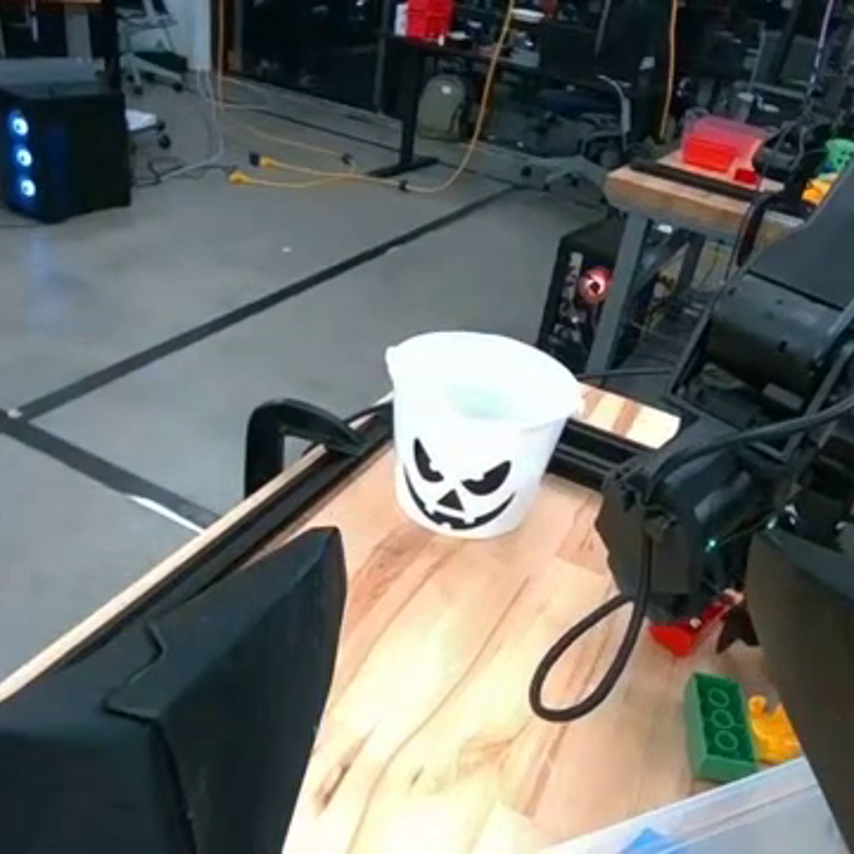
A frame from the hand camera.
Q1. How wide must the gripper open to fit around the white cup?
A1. Approximately 0.124 m.

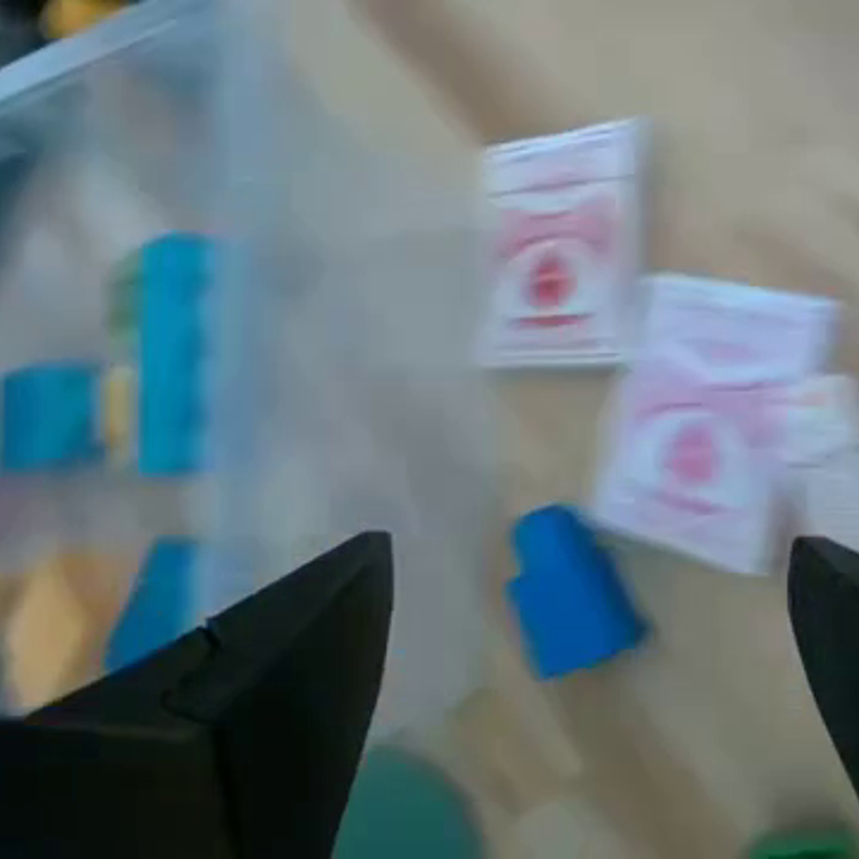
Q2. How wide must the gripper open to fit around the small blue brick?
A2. Approximately 0.041 m.

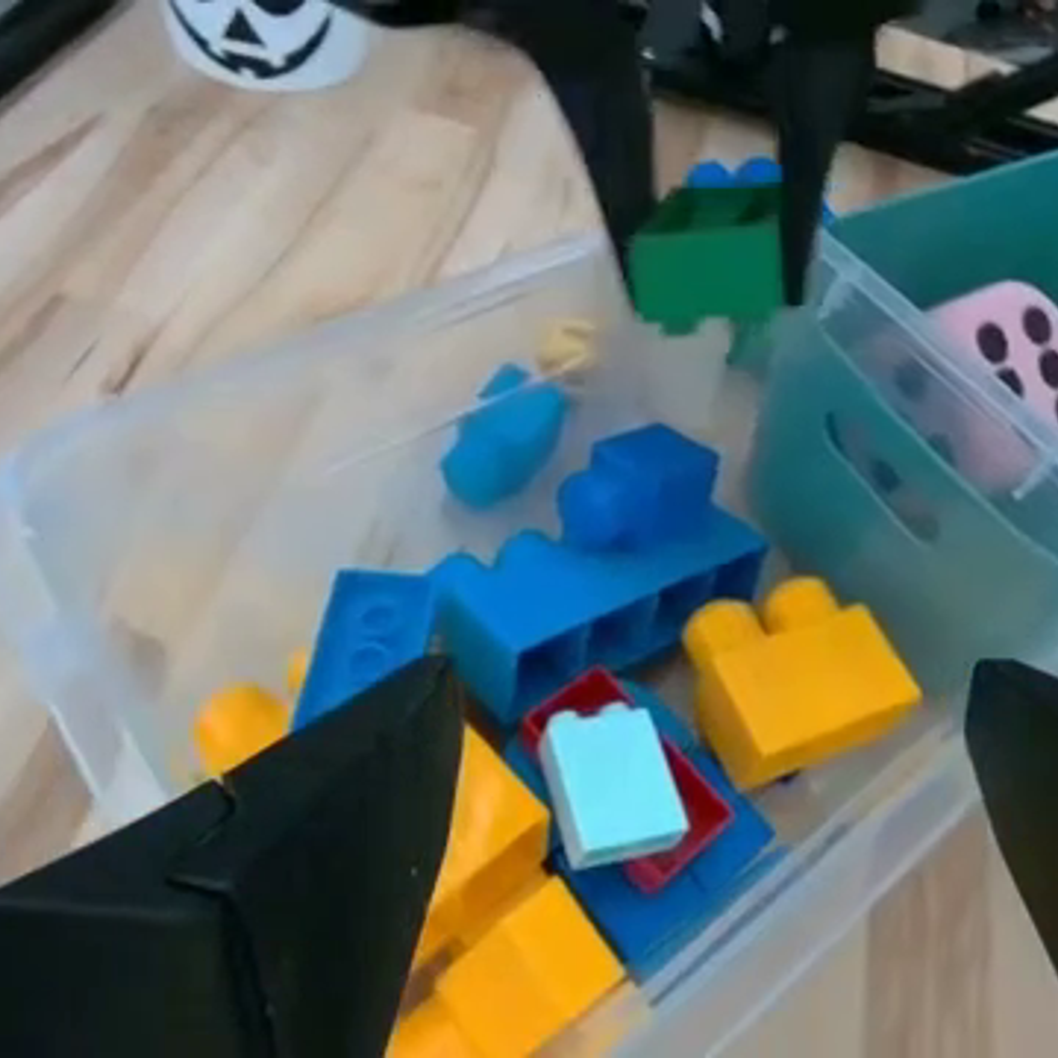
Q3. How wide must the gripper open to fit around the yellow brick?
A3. Approximately 0.070 m.

